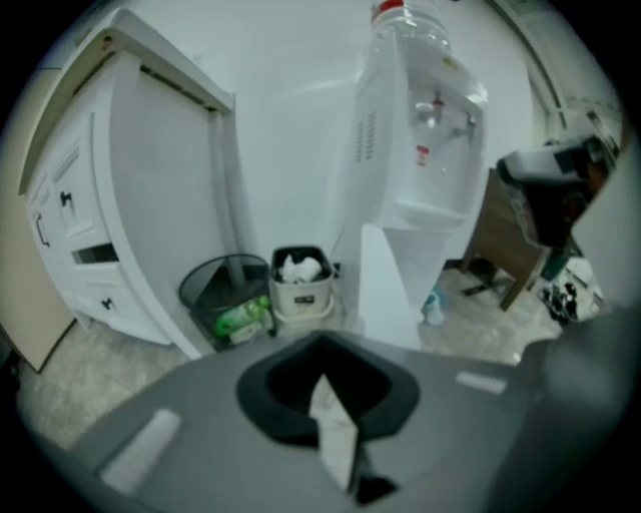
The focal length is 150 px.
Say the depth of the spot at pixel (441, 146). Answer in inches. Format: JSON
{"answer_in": 10}
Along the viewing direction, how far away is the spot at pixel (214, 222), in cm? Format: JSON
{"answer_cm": 48}
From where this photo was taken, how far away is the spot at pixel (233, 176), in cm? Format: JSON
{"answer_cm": 49}
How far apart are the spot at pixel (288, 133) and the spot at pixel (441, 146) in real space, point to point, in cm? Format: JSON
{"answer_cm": 48}
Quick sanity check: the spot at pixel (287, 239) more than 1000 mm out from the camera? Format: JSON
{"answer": false}
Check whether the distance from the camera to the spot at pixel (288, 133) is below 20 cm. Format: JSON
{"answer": false}
